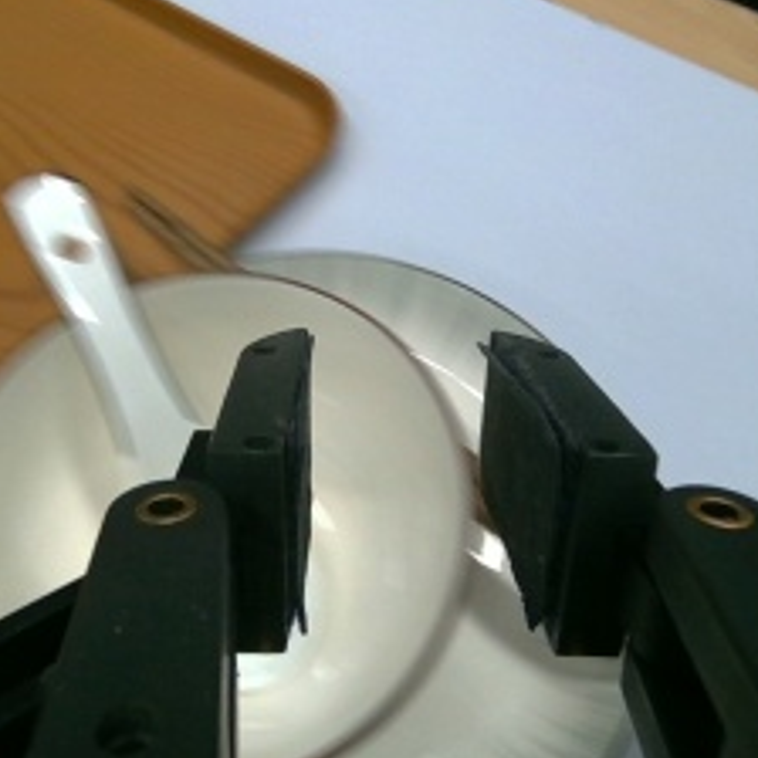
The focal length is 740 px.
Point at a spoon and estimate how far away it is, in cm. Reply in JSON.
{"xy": [82, 299], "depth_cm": 17.3}
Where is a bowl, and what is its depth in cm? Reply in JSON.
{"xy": [38, 519], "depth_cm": 17.0}
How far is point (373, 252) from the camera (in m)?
0.279
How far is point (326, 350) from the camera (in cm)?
18.8
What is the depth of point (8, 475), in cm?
16.6
